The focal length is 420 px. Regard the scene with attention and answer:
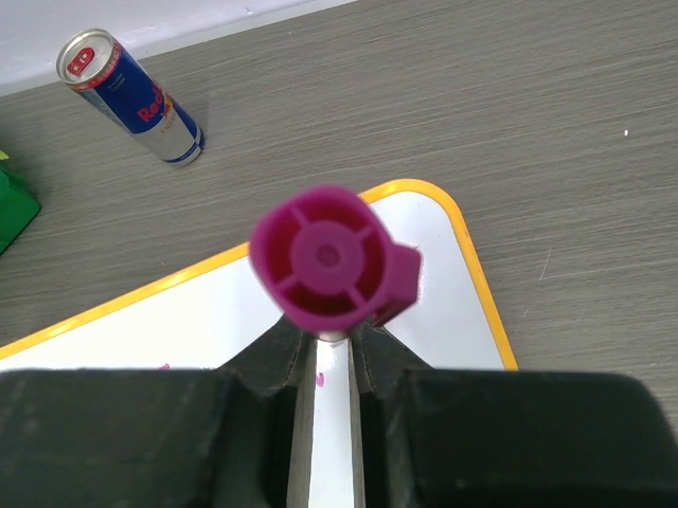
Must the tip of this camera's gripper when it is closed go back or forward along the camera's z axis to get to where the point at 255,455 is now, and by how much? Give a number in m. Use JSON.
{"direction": "back", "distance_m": 0.098}

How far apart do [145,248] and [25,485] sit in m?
0.417

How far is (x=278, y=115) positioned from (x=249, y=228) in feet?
0.396

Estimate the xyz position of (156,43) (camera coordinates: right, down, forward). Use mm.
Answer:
(-224, -255, 499)

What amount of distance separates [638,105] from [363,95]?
23.3 centimetres

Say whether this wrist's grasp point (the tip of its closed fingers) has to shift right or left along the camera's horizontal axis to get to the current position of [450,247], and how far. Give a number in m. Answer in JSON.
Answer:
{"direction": "right", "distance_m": 0.049}

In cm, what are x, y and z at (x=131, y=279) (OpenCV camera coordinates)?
(-20.3, 2.6, 40.2)

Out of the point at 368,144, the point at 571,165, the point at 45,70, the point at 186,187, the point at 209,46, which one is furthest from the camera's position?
the point at 45,70

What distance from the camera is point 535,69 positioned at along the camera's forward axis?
36.8 centimetres

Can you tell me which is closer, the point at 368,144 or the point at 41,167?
the point at 368,144

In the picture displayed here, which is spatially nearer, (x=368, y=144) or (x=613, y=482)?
(x=613, y=482)

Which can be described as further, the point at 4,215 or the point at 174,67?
the point at 174,67

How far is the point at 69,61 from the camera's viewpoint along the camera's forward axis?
0.316 m

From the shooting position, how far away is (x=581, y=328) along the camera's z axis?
0.989 ft

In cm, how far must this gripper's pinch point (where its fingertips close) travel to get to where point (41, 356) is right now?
14.9

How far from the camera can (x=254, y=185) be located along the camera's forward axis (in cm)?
40.0

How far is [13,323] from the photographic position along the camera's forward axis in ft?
1.381

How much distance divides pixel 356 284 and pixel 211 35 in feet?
1.649

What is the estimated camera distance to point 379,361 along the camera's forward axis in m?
0.086

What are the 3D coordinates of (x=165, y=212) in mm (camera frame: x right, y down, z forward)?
(-176, -42, 415)

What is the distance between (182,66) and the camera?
46.8 cm

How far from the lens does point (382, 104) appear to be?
39.3cm

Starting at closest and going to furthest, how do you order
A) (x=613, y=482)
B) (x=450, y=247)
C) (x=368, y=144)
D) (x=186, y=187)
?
1. (x=613, y=482)
2. (x=450, y=247)
3. (x=368, y=144)
4. (x=186, y=187)

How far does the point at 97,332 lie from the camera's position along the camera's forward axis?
0.190 m

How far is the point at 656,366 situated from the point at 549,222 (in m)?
0.124

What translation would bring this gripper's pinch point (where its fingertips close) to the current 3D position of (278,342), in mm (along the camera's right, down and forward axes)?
(-12, 3, -52)

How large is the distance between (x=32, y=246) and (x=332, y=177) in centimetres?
33.7
